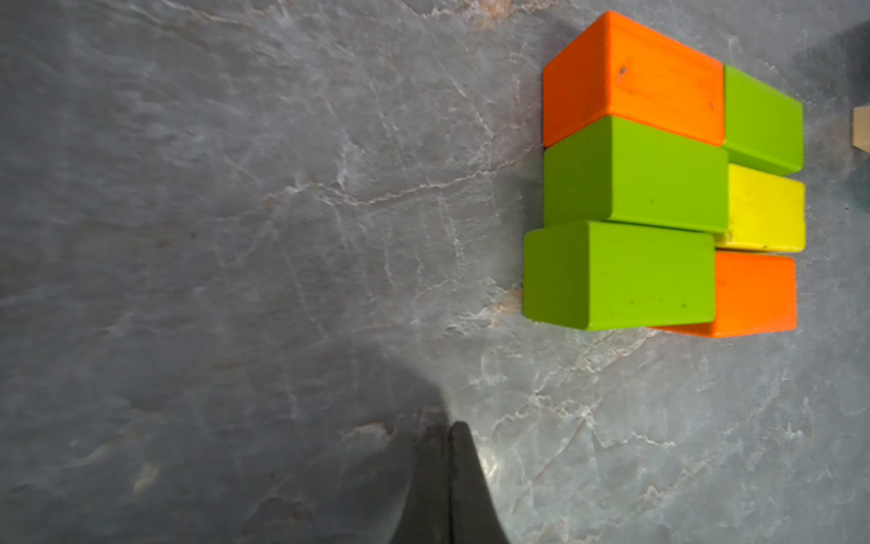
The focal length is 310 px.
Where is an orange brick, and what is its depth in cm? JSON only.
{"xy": [623, 70], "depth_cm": 9.2}
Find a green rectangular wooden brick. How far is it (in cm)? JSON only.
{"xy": [762, 144], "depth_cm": 12.1}
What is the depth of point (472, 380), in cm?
10.4
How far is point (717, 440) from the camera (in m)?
0.156
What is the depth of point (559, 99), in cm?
10.9
